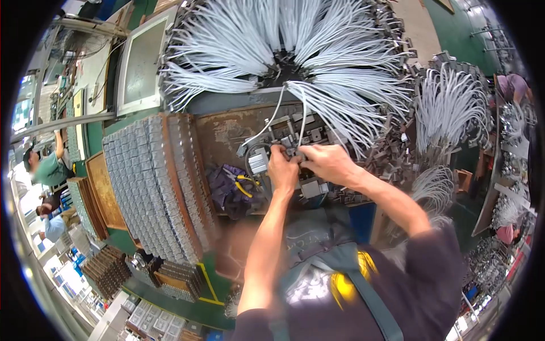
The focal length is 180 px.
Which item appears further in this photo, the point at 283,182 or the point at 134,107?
the point at 134,107

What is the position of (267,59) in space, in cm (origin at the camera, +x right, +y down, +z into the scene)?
(-2.7, -32.7, 44.9)

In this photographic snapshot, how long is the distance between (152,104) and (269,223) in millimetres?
683

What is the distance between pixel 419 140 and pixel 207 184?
901 mm

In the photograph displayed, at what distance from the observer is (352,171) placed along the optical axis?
1.181 feet

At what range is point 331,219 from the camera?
0.430 metres

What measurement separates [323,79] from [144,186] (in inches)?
25.00

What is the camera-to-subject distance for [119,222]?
2.459 feet

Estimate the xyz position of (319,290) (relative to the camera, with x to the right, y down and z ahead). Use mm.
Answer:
(78, 220, 253)

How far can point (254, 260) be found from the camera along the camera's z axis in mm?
348

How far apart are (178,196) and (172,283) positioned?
1.973 meters

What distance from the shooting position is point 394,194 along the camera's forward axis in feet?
1.079

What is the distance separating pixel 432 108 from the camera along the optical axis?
1.393 ft

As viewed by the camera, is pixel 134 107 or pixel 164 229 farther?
pixel 134 107

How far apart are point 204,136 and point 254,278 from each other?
19.58 inches

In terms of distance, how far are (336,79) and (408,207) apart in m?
0.408

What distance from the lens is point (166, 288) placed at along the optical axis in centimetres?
150.1

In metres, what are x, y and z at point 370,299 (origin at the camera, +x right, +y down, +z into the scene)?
(0.137, 0.191, 0.173)

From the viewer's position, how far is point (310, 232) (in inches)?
16.18

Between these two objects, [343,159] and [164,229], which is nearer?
[343,159]

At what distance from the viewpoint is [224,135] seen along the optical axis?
0.598 m

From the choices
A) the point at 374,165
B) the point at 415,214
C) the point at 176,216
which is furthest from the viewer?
the point at 374,165

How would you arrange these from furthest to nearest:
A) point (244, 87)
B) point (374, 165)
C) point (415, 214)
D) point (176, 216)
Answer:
1. point (374, 165)
2. point (244, 87)
3. point (176, 216)
4. point (415, 214)
